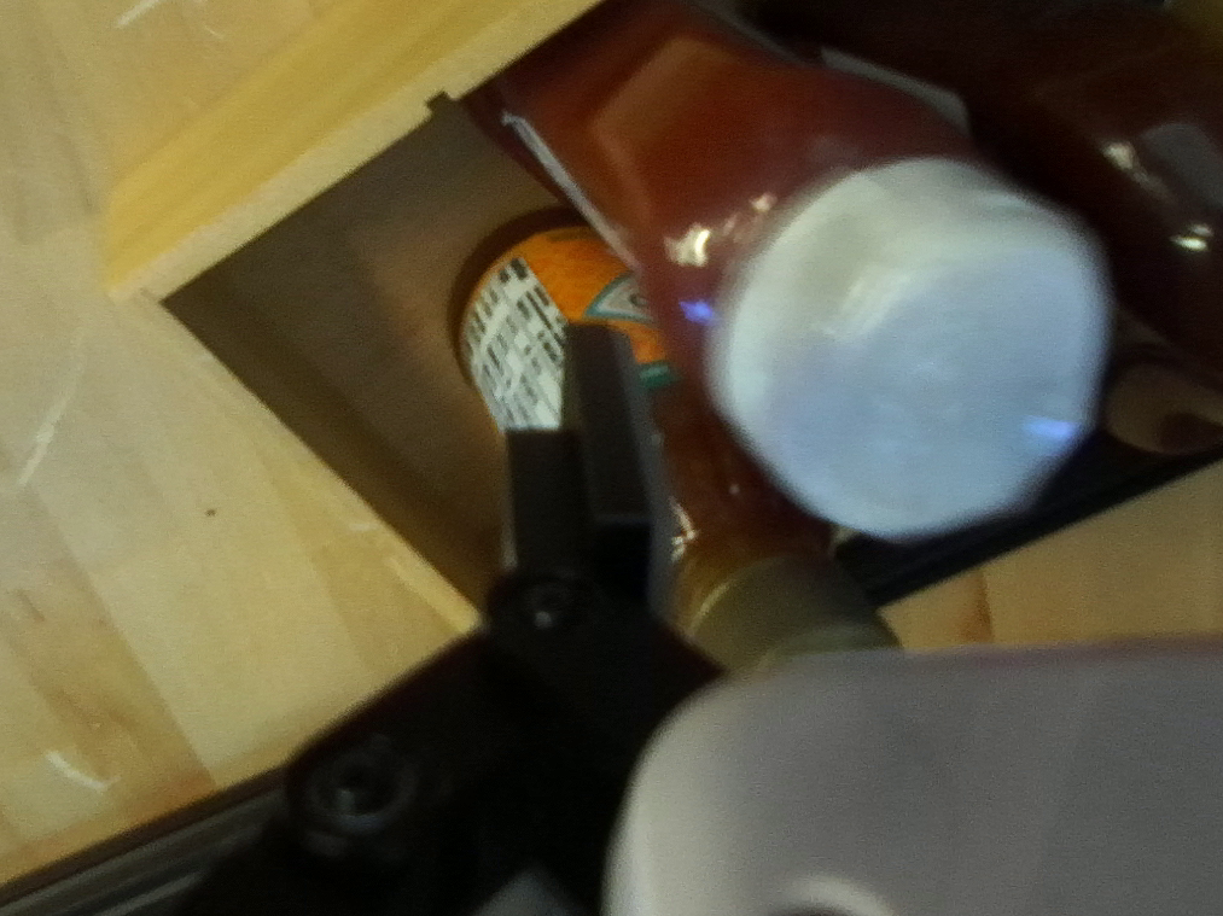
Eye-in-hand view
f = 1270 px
Width of the round white cap near [912, 326] greater than 30 millimetres? Answer yes or no. Answer: yes
How far away does the round white cap near [912, 326] sit from the point where this was shot in millimeters? Write numbers in words. Answer: one hundred fifty-seven millimetres
